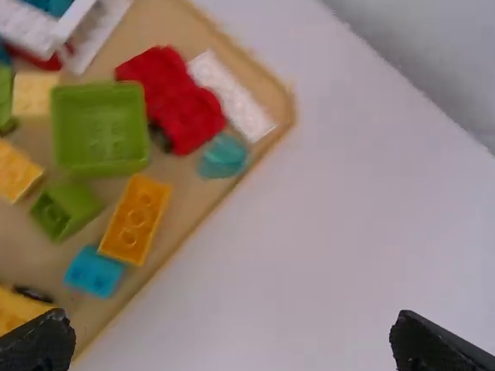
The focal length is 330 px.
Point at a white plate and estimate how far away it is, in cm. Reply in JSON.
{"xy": [232, 95], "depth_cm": 30.2}
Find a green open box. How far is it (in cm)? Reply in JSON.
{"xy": [101, 128], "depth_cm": 25.2}
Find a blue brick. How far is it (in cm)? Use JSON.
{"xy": [95, 271], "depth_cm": 22.8}
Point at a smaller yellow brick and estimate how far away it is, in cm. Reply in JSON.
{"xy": [2, 166], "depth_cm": 24.0}
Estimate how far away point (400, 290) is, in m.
0.304
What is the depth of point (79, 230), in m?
0.255
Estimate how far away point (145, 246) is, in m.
0.244
